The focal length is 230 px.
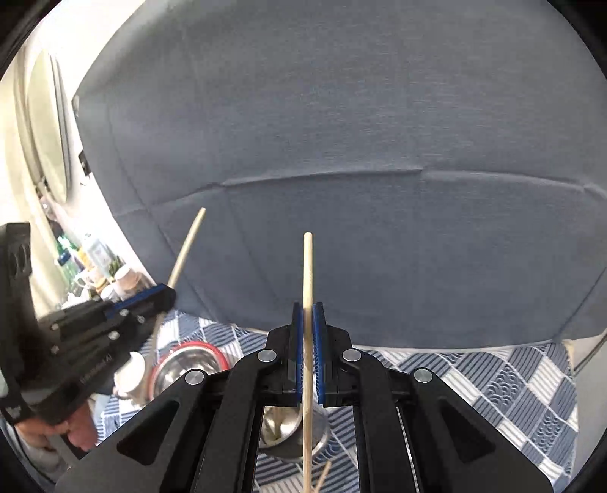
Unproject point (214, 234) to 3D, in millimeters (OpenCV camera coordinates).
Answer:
(-122, -26, 309)

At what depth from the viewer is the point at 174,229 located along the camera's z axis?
1.111ft

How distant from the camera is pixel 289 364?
0.259 feet

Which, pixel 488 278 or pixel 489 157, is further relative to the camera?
pixel 488 278

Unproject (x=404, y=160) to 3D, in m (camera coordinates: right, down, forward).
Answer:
(0.086, -0.078, 0.175)

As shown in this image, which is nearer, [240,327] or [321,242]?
[321,242]

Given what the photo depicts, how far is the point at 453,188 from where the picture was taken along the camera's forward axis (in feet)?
0.565

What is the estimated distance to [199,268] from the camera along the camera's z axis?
383 mm

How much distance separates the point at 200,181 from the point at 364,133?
19.7 cm

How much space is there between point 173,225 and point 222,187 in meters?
0.141

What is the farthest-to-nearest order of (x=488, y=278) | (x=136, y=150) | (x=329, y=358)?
(x=136, y=150), (x=488, y=278), (x=329, y=358)

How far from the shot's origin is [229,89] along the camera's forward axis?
177mm

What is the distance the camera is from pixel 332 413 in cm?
30.6

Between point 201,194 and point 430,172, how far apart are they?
0.844 ft

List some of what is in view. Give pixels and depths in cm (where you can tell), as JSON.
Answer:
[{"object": "white cup", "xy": [131, 373]}, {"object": "red-rimmed steel bowl", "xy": [186, 364], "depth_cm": 38.7}]

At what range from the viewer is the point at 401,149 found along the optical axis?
0.170 meters

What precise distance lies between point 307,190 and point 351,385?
18.9cm

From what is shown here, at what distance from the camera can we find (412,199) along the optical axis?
0.636 ft
